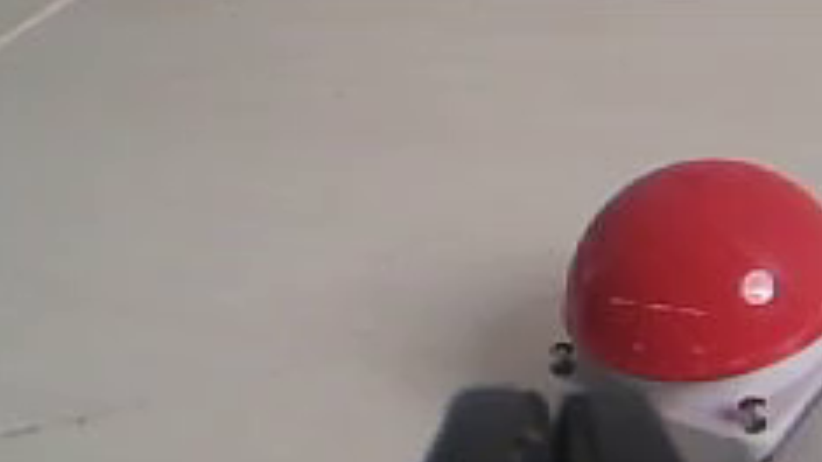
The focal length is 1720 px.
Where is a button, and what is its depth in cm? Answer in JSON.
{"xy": [711, 278], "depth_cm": 52.2}
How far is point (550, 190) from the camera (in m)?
0.710
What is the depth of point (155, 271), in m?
0.741
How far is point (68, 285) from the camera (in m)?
0.752
